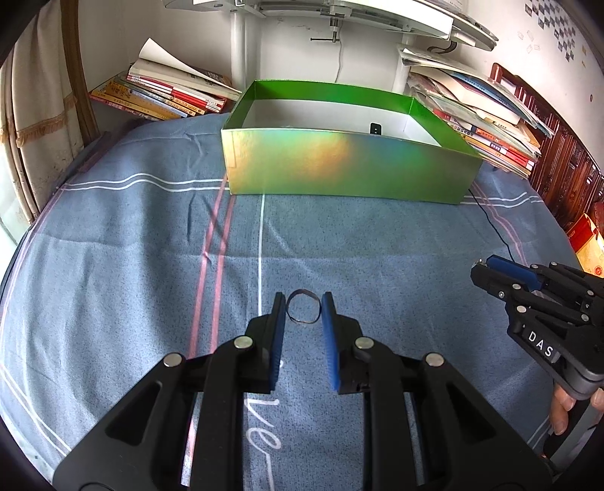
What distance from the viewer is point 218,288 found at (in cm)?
15.9

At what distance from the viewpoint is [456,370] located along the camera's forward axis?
0.055m

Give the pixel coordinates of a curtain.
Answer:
(34, 125)

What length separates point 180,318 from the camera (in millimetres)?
139

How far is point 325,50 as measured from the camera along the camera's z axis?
386mm

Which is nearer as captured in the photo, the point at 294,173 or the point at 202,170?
the point at 294,173

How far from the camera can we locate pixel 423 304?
0.524ft

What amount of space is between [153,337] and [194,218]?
11.5 centimetres

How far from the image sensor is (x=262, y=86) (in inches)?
11.73

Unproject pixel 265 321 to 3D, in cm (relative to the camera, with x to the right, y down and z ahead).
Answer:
(-1.5, 3.4, 9.3)

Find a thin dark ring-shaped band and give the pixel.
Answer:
[303, 306]

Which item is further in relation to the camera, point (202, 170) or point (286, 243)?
point (202, 170)

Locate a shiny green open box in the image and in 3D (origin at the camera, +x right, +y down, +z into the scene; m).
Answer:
(340, 166), at (0.035, -0.066, 0.201)

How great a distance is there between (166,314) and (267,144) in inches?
6.08

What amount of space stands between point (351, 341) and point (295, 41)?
0.551m

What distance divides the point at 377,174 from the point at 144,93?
42.6 centimetres

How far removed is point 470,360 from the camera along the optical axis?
0.416 ft

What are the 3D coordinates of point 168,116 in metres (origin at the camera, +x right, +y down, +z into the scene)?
(-0.250, -0.230, 0.338)

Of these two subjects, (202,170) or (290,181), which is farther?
(202,170)

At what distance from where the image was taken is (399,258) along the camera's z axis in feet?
0.615
